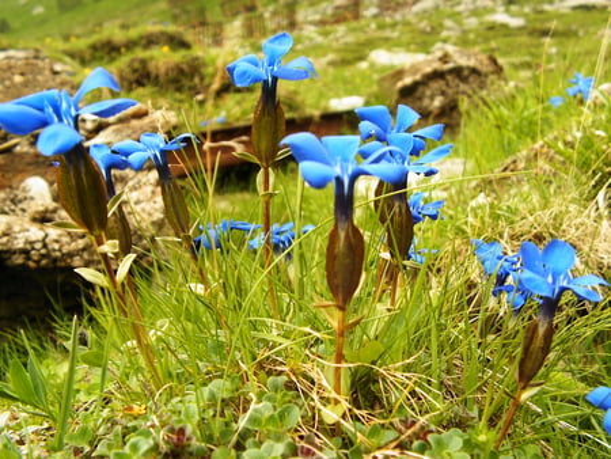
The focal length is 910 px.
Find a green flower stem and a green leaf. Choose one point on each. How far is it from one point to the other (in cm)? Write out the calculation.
Green flower stem: pixel (131, 314), depth ≈ 20.0 cm
Green leaf: pixel (37, 379), depth ≈ 20.5 cm
Offset across the image ≈ 2.7 cm
Depth offset = 20.5 − 20.0 = 0.5 cm
Total distance = √(offset across the image² + depth offset²) = √(2.7² + 0.5²) = 2.7 cm
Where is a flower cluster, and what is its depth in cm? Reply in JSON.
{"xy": [537, 273], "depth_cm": 17.5}
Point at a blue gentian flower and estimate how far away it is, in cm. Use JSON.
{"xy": [338, 166], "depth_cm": 16.4}
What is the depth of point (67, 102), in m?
0.171
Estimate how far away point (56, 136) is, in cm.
16.1
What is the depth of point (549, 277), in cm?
17.4
